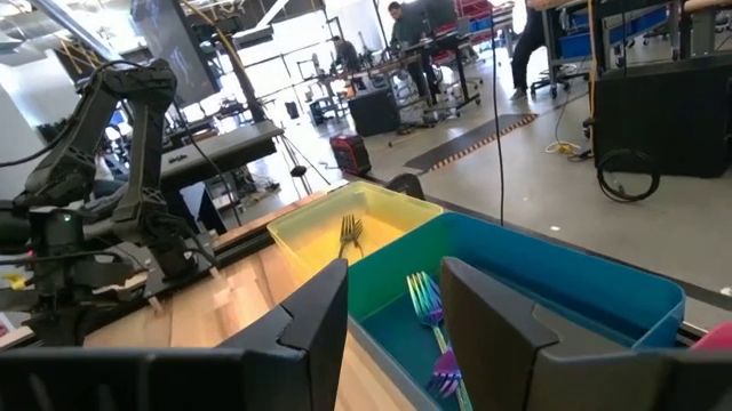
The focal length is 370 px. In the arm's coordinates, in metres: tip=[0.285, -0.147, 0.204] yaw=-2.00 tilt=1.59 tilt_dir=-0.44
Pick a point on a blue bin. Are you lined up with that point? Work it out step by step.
Blue bin: at (571, 287)
Where the gripper would land if it went straight down: below the image
Error right in the image ≈ 0.136 m
Error up in the image ≈ 0.194 m
Image right, in the arm's axes = (cos(yaw), sin(yaw)) = (cos(-2.00), sin(-2.00)) = (-0.416, -0.909)
Image up, in the arm's axes = (-sin(yaw), cos(yaw)) = (0.909, -0.416)
Move = error right * image right + error up * image up = 0.136 * (-0.416, -0.909) + 0.194 * (0.909, -0.416) = (0.120, -0.204) m
Target = tip + move = (0.285, -0.147) + (0.120, -0.204) = (0.405, -0.351) m
Distance to move = sqrt(0.120^2 + (-0.204)^2) = 0.237 m
Lined up (within 0.02 m)? 0.237 >= 0.02, so no
